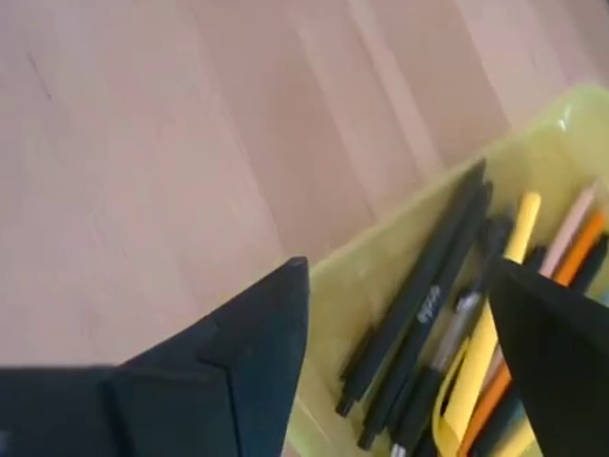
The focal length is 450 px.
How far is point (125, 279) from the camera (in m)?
0.190
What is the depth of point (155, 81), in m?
0.202
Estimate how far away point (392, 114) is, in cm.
22.5
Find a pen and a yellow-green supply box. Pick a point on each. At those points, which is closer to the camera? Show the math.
Pen: at (380, 339), depth ≈ 20.4 cm
Yellow-green supply box: at (584, 143), depth ≈ 24.6 cm
Depths: 20.4 < 24.6
Closer to the camera: pen
